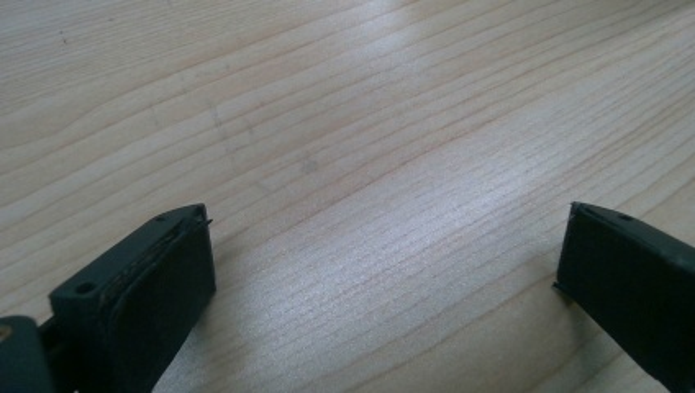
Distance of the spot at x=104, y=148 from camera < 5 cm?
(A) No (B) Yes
A
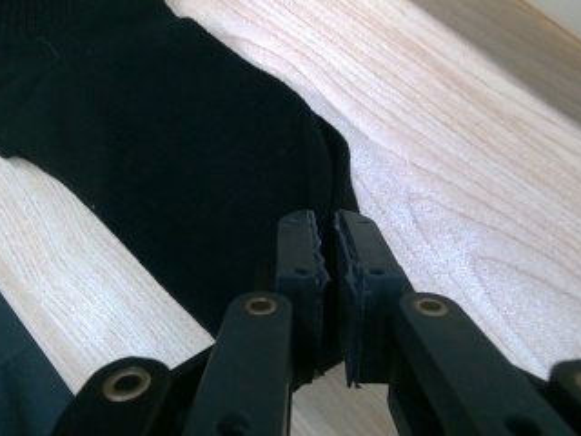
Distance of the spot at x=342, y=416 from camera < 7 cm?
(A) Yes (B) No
B
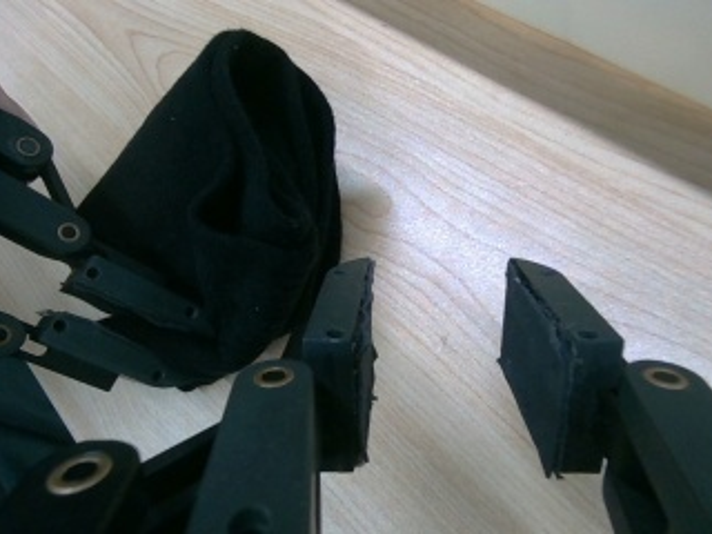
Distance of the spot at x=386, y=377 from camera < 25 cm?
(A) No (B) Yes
B
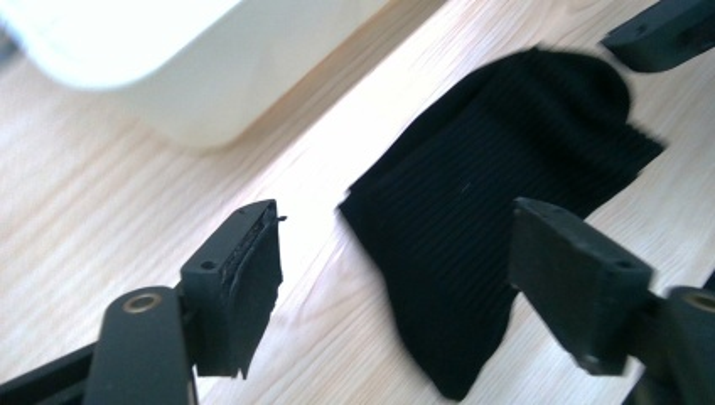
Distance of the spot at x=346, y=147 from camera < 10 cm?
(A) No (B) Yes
A
